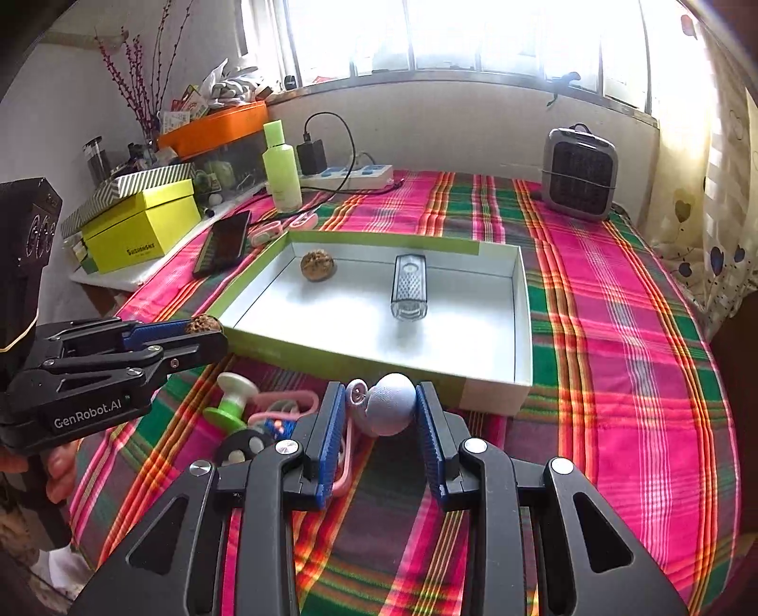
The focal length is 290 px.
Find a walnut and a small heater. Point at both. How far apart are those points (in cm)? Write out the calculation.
Walnut: at (317, 266), depth ~ 26.6 cm
Small heater: at (580, 169), depth ~ 29.6 cm
Offset in the image plane ~ 37.8 cm
Depth offset = 29.6 - 26.6 = 3.0 cm
Total distance = sqrt(offset in the image plane**2 + depth offset**2) = sqrt(37.8**2 + 3.0**2) = 37.9 cm
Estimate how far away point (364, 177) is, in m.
0.46
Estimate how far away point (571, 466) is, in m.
0.06
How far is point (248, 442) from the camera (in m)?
0.14
